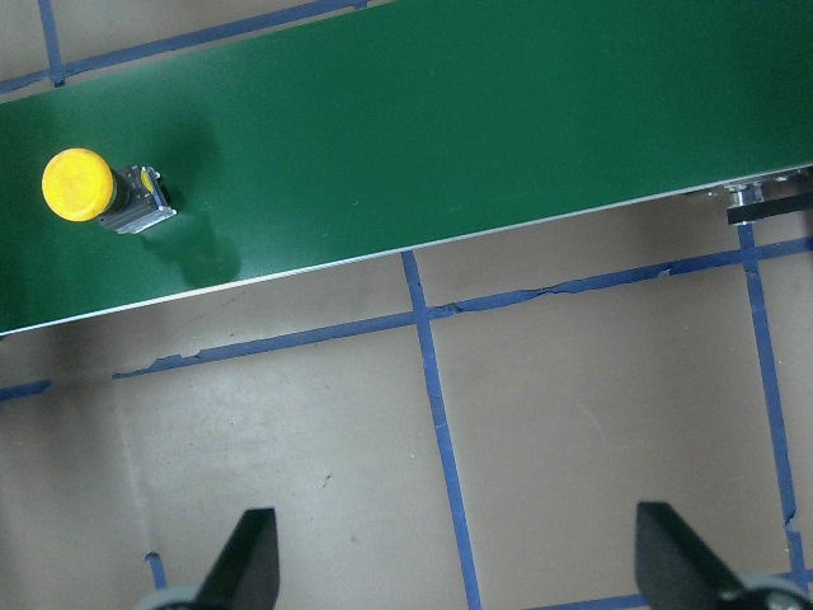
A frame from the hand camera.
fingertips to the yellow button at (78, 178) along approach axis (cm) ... 16.6
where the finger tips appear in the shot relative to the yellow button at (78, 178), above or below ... below
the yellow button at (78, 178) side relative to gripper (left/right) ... left
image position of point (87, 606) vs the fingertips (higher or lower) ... lower
